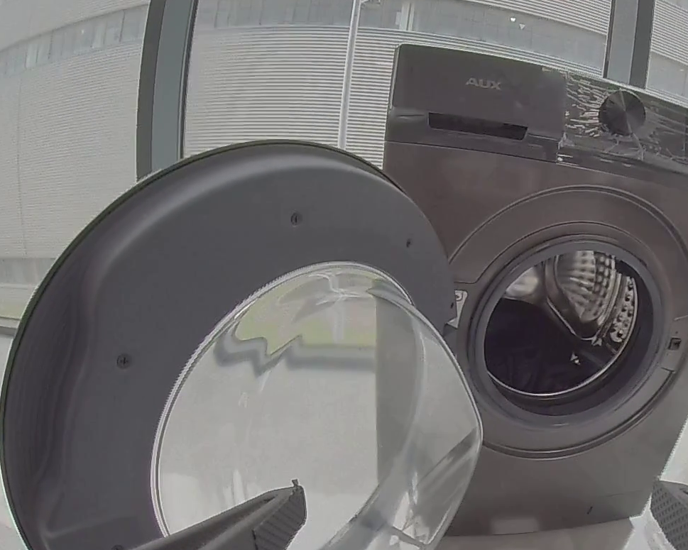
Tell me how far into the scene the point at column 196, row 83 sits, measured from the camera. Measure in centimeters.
About 120.0 centimeters.

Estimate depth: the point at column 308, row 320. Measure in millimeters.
About 261 millimeters.

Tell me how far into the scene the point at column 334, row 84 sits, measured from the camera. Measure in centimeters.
About 113.6 centimeters.

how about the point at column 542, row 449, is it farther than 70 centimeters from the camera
Nope.

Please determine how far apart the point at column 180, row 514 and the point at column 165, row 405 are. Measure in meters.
About 0.076 meters.

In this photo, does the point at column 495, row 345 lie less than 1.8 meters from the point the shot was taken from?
Yep.

